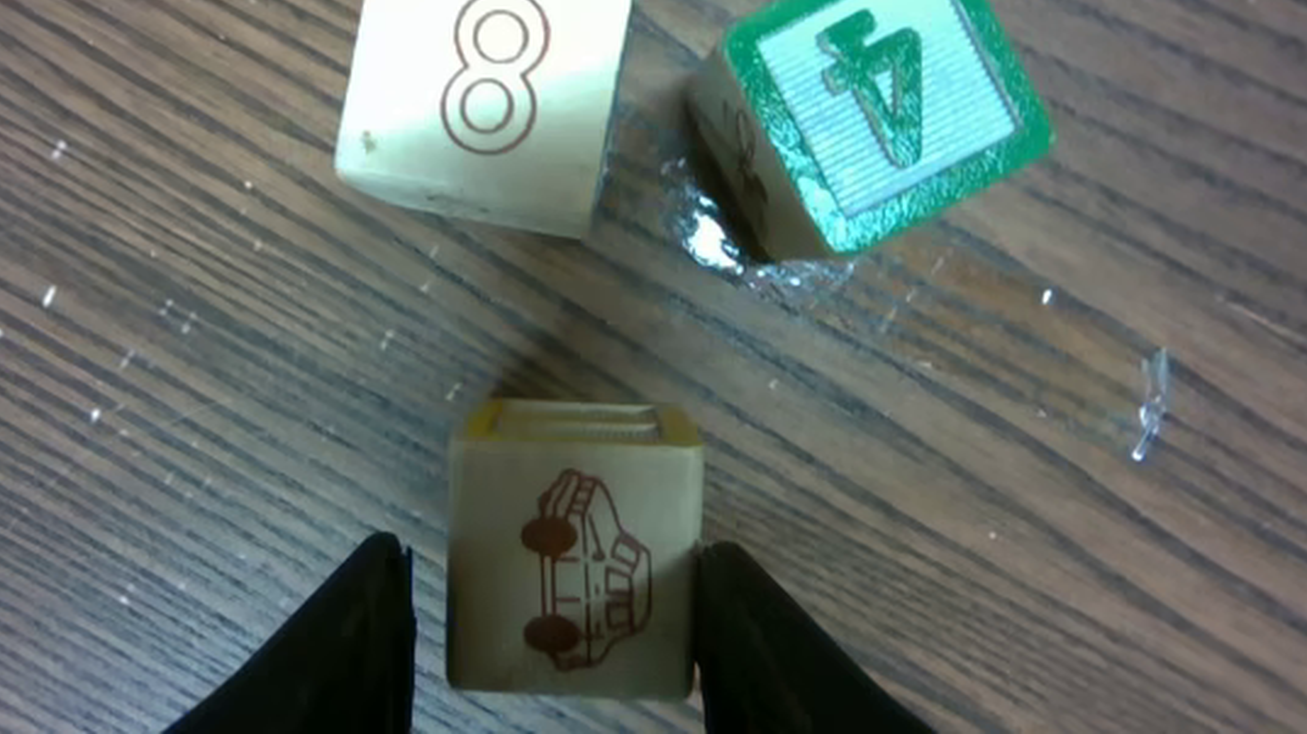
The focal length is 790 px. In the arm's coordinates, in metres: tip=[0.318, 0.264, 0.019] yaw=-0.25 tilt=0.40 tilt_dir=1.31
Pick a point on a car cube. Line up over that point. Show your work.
Car cube: pixel (569, 552)
Spot straight below the gripper: (571, 582)
Offset right in the image ≈ 0.000 m
Offset up in the image ≈ 0.007 m
Image right, in the arm's axes = (cos(yaw), sin(yaw)) = (cos(-0.25), sin(-0.25)) = (0.969, -0.247)
Image up, in the arm's axes = (-sin(yaw), cos(yaw)) = (0.247, 0.969)
Move = offset right × image right + offset up × image up = 0.000 × (0.969, -0.247) + 0.007 × (0.247, 0.969) = (0.002, 0.007) m
Goal = tip + move = (0.318, 0.264) + (0.002, 0.007) = (0.320, 0.271) m
Distance to move = √(0.002² + 0.007²) = 0.007 m
Lined up already (within 0.02 m)? 0.007 < 0.02, so yes
